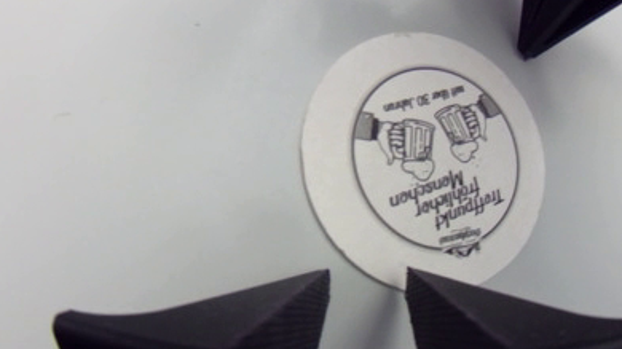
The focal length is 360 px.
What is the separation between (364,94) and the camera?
0.128m

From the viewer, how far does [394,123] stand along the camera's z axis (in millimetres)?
128

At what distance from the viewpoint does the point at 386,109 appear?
12.8cm

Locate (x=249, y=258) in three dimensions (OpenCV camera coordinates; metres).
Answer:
(-0.020, 0.027, 0.115)

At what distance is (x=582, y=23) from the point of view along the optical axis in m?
0.111

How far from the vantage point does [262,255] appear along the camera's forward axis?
0.115 meters

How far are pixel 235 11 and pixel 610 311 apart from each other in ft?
0.732

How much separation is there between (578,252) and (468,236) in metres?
0.064

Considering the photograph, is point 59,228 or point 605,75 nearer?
point 59,228

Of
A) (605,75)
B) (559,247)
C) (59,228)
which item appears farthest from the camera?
(605,75)

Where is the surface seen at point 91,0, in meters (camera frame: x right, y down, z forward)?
(-0.097, -0.073, 0.122)

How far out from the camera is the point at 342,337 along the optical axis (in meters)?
0.113

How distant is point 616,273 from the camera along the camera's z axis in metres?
0.130

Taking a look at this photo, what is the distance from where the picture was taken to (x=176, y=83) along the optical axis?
0.121 meters

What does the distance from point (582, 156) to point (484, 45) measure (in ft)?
0.239

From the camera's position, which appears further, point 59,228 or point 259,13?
point 259,13

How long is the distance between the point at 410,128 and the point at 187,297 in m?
0.098

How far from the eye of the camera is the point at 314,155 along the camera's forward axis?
0.122 meters

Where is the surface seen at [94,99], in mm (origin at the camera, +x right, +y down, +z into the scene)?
(-82, -28, 116)

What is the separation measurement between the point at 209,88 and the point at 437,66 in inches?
3.46

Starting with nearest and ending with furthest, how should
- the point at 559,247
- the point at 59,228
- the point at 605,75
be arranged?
the point at 59,228 < the point at 559,247 < the point at 605,75

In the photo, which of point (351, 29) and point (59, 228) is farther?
point (351, 29)

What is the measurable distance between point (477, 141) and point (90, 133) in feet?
0.483
